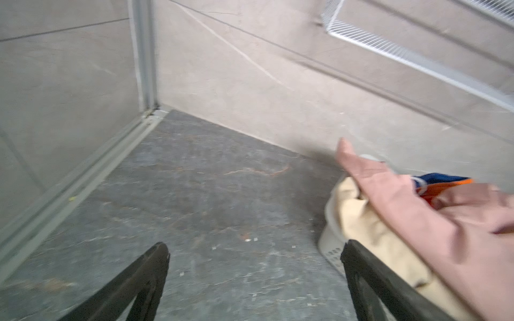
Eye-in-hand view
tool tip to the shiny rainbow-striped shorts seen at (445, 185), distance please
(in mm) 418
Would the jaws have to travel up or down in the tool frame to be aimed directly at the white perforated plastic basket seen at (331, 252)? down
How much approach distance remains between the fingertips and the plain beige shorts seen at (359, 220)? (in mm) 115
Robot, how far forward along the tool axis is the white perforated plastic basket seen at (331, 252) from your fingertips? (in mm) 140
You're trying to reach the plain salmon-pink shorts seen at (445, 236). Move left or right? right
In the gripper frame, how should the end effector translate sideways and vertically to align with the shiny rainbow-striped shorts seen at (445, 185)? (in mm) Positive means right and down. (349, 108)
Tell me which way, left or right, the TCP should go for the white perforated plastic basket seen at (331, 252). right
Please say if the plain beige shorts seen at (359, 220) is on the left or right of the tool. right
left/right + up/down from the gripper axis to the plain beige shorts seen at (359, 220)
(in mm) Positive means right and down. (140, 95)
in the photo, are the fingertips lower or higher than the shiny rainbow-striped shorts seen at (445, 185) lower
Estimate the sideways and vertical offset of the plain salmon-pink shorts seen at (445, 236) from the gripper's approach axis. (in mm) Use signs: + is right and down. (213, 80)
